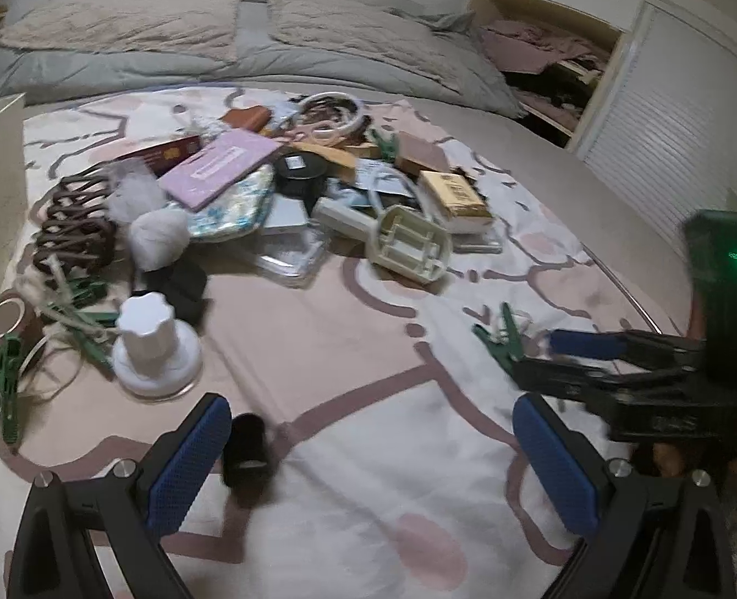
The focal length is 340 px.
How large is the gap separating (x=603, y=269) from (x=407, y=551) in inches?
17.50

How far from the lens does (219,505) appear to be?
0.374 feet

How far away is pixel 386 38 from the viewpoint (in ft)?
2.76

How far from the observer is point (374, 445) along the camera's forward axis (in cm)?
15.4

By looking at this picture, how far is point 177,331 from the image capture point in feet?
0.51

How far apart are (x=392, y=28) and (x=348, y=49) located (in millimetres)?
245

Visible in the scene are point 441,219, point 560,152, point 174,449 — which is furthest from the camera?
point 560,152

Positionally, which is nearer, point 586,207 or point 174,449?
point 174,449

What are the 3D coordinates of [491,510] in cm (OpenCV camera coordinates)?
(6.3, 10.7, 13.9)

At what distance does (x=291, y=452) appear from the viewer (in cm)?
14.1

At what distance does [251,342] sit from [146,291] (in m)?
0.07

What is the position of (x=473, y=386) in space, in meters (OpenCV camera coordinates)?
(0.065, 0.054, 0.198)

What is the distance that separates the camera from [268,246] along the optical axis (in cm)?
23.1

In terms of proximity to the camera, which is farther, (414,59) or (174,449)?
(414,59)

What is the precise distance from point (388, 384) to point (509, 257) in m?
0.23

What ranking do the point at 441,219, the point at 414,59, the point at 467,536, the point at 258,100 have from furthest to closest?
1. the point at 414,59
2. the point at 258,100
3. the point at 441,219
4. the point at 467,536

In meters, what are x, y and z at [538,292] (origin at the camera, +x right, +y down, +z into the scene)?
(0.166, -0.007, 0.301)

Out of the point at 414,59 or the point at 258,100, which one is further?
the point at 414,59

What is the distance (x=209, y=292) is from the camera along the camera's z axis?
0.20 m

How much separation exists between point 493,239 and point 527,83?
4.373 feet

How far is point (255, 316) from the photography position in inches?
7.61

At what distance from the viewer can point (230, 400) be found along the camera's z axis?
0.15m

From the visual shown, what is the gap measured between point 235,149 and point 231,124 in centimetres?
11.5
